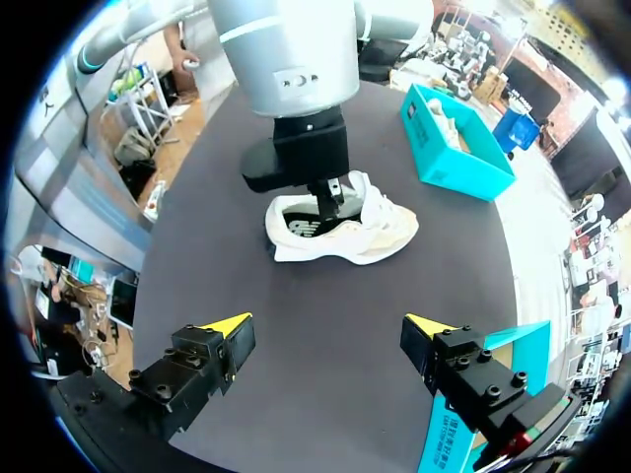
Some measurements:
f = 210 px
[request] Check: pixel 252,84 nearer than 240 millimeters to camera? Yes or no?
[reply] yes
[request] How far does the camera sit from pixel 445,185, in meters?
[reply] 0.499 meters
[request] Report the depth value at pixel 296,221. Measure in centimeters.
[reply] 36.0 centimeters
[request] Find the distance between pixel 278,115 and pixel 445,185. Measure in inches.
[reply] 20.6 inches
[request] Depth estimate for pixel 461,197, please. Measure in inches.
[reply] 20.1 inches
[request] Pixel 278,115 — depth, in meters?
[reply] 0.125 meters
